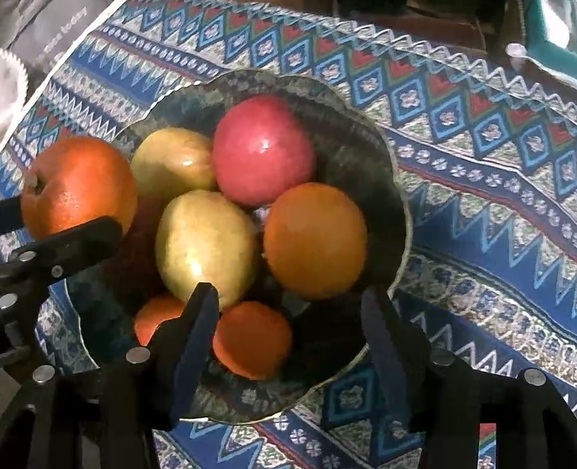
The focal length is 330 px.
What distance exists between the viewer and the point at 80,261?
0.112m

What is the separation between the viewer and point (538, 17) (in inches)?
9.74

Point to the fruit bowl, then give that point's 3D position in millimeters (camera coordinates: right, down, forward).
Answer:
(389,184), at (56, -28, 179)

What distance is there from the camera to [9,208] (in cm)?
13.3

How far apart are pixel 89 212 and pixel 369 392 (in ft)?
0.576

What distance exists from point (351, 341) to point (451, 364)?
94 mm

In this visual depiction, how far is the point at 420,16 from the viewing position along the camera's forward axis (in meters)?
0.558

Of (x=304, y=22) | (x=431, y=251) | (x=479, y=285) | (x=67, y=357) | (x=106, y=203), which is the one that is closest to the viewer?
(x=106, y=203)

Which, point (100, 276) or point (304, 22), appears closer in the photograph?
point (100, 276)

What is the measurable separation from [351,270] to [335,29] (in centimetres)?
22.1

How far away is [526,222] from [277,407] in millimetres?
185

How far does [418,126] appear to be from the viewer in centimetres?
23.0

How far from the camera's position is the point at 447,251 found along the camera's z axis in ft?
0.626

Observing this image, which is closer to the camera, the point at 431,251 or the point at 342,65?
the point at 431,251

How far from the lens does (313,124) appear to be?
22.2cm

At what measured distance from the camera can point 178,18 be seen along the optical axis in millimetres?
317

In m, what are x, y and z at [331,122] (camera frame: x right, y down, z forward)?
(0.029, -0.074, 0.212)

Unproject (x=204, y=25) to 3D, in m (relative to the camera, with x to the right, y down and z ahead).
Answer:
(-0.091, -0.223, 0.299)
